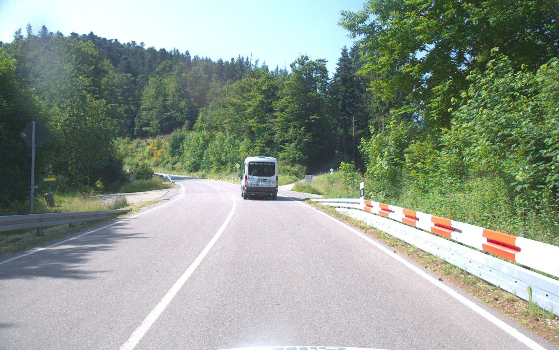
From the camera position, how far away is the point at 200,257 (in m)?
8.67

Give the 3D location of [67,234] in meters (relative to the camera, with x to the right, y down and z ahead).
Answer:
(-5.74, 1.58, 12.45)

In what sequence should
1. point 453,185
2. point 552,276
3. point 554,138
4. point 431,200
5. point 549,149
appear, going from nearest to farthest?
point 552,276 → point 554,138 → point 549,149 → point 453,185 → point 431,200

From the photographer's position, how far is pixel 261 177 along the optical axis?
26.9m

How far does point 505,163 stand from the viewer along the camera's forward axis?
38.4 feet

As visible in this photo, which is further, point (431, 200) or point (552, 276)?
point (431, 200)

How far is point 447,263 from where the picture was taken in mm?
7988

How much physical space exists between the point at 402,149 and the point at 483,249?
1166 centimetres

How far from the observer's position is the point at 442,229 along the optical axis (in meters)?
8.53

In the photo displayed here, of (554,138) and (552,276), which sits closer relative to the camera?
(552,276)

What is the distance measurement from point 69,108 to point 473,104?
1814 inches

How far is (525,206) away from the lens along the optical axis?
8.82 m

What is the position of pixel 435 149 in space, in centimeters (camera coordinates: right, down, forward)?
(530, -76, 1641)

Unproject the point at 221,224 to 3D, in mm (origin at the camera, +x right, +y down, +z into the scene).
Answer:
(-1874, 1495, 14064)

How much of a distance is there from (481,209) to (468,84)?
779 cm

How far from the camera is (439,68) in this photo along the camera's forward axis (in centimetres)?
1811

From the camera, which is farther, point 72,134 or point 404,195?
point 72,134

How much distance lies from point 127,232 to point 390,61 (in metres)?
11.2

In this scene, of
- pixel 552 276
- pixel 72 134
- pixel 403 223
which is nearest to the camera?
pixel 552 276

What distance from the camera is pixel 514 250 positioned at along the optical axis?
242 inches

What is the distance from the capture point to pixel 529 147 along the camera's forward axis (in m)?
10.1

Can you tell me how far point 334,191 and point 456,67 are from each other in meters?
11.7

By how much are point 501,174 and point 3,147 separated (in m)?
22.0
